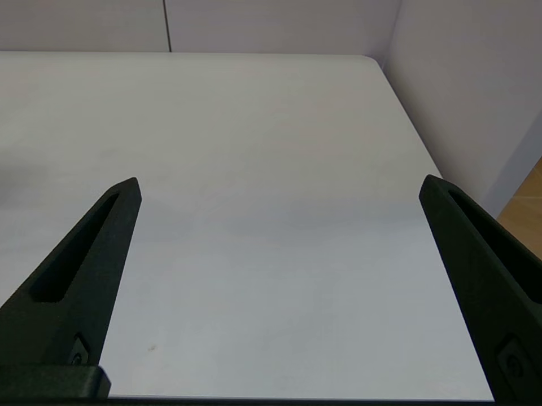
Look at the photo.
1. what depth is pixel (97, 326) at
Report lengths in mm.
approx. 83 millimeters
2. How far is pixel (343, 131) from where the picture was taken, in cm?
approx. 50.2 centimeters
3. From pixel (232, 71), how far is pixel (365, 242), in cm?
approx. 40.7 centimeters
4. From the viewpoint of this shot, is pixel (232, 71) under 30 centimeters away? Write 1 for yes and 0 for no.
0
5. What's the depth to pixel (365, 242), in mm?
approx. 354 millimeters
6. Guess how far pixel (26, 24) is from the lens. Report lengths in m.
approx. 0.608 meters
